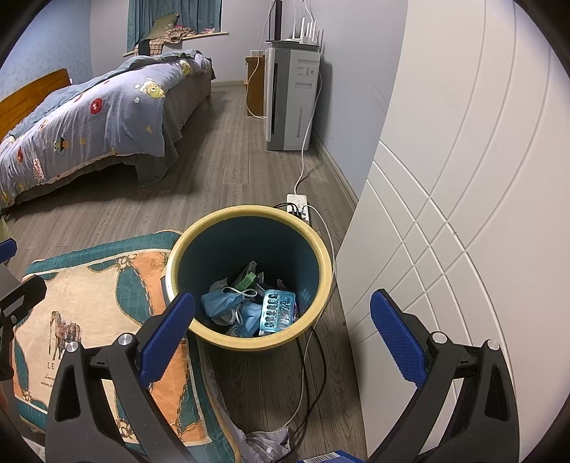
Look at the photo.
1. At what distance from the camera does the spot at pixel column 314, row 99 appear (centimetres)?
Close to 94.1 centimetres.
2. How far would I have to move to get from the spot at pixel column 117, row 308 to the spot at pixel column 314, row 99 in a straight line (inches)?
44.3 inches
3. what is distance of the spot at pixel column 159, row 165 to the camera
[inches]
I'd say 34.1 inches.
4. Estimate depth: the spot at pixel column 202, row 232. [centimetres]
The camera is 37.6 centimetres from the spot at pixel column 202, row 232.
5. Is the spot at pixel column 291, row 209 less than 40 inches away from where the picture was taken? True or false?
true
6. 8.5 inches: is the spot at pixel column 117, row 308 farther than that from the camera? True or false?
true
